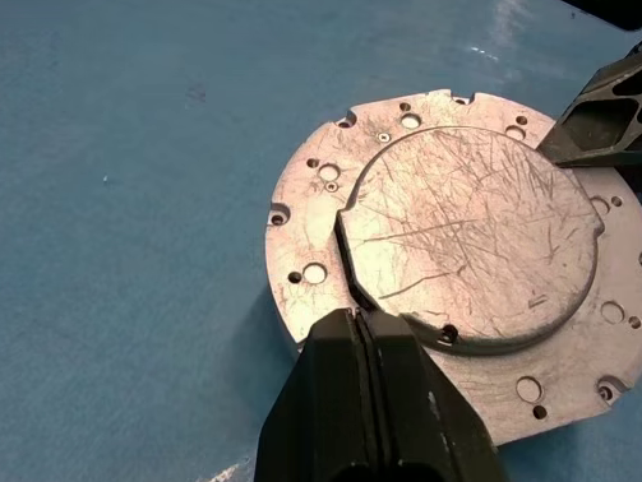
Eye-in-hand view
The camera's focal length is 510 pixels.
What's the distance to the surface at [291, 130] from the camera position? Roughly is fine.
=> 8 in
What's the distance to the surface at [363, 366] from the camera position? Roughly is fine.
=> 3 in
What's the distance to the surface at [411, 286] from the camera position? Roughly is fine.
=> 4 in
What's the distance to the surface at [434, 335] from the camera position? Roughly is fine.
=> 4 in
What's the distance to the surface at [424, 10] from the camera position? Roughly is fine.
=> 11 in
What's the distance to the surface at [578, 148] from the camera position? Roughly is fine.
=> 5 in
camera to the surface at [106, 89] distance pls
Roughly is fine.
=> 8 in
